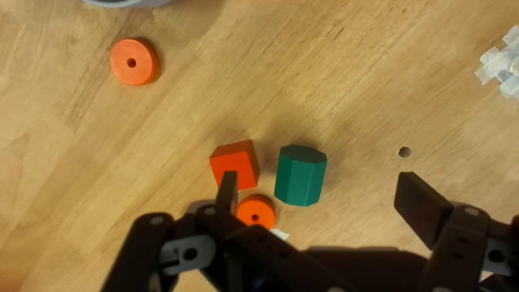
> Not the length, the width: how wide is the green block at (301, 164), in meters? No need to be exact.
0.04 meters
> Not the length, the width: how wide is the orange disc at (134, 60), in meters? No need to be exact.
0.04 meters
